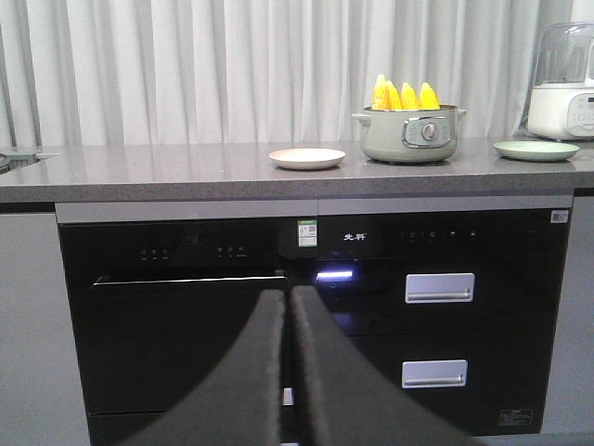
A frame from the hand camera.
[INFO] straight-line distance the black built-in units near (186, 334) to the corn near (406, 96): 85.3 cm
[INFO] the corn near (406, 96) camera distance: 127.9 cm
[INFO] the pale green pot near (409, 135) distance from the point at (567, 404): 82.4 cm
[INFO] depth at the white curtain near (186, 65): 158.4 cm
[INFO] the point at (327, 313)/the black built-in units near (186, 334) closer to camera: the point at (327, 313)
